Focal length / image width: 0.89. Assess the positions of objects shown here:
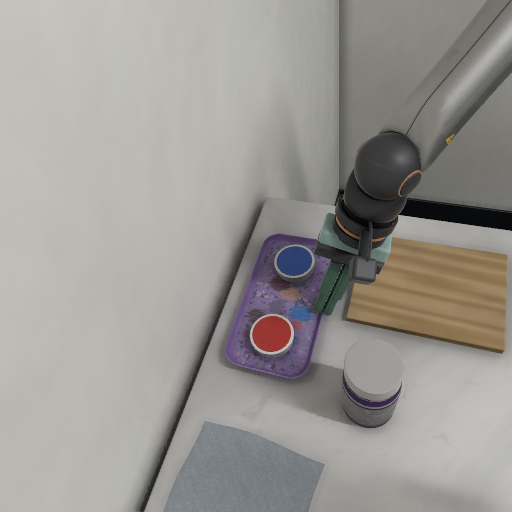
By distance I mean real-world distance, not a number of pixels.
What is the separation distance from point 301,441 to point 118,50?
46.7 cm

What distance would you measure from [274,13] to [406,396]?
1.931 feet

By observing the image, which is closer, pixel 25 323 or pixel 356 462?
pixel 25 323

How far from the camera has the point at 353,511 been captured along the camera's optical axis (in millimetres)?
510

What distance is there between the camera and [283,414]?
22.86 inches

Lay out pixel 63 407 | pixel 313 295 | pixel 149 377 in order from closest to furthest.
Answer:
pixel 63 407
pixel 149 377
pixel 313 295

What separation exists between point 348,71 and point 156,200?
0.999 m

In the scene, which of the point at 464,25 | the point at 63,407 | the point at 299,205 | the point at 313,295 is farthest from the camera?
the point at 464,25

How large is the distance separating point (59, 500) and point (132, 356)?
0.460 feet

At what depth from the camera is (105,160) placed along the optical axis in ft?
1.250

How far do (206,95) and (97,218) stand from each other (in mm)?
231

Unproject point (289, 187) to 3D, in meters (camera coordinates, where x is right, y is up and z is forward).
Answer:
(0.072, 0.147, 0.983)

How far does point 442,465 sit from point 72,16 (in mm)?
568

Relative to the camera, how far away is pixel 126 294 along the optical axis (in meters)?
0.446

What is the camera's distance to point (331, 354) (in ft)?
2.022

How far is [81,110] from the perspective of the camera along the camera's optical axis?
0.344m

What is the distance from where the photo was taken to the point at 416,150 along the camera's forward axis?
44.7cm

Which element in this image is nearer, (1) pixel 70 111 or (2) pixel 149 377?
(1) pixel 70 111

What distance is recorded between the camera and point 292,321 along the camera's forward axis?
25.17 inches

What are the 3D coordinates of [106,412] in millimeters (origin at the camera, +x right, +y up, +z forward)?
(-147, -153, 449)

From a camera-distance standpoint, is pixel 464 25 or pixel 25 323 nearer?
pixel 25 323

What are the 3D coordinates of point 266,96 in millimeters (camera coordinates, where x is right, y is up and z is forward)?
(17, 257, 739)

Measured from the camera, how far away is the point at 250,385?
1.996 ft
